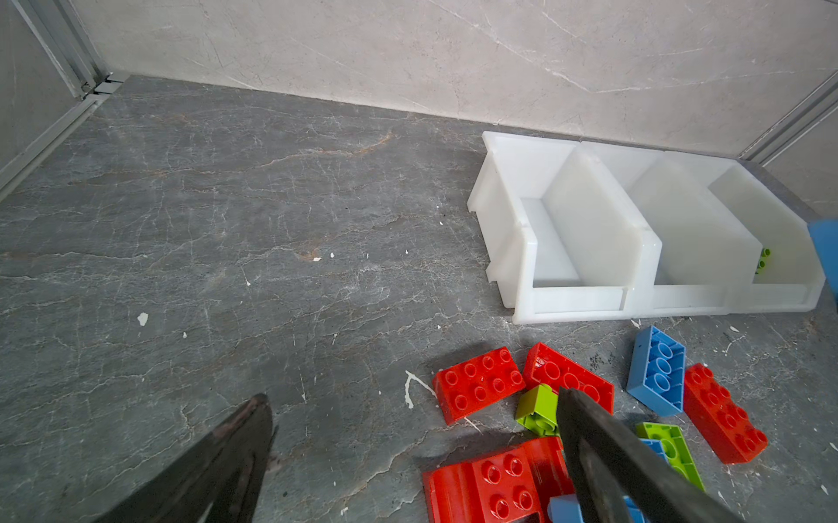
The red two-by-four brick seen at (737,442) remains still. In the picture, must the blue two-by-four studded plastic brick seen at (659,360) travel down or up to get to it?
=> down
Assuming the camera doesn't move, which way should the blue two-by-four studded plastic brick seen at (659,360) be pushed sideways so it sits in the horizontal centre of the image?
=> left
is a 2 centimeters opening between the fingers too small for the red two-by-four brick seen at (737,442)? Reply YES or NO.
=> YES
